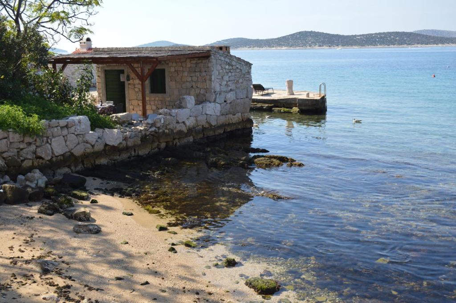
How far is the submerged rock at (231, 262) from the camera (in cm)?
831.2
